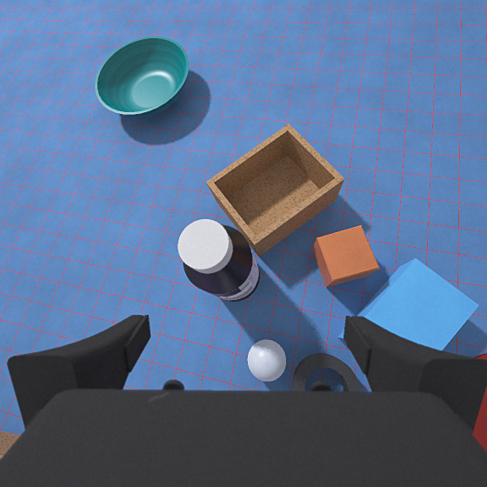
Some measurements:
left or right of the jaws: the block located at [419, 306]

right

left or right of the jaws: the cube located at [344, 256]

right

left or right of the jaws: the ball

right

left or right of the jaws: the bowl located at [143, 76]

left

